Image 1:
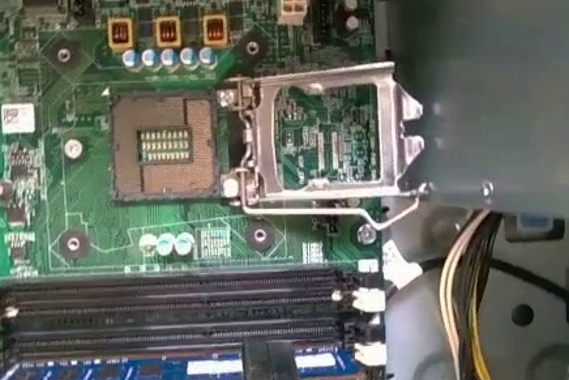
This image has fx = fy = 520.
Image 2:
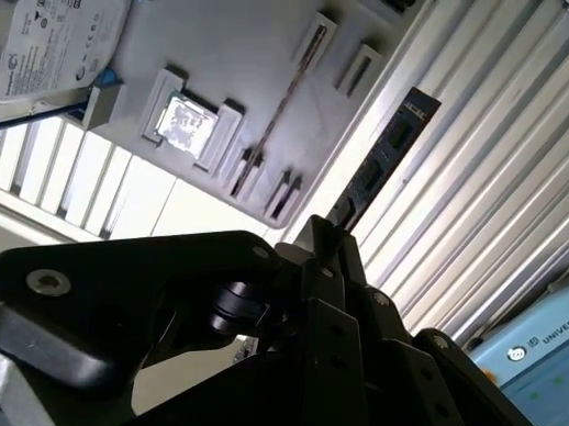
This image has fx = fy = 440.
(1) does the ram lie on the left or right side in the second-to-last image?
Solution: Left.
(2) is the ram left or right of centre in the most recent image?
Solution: Right.
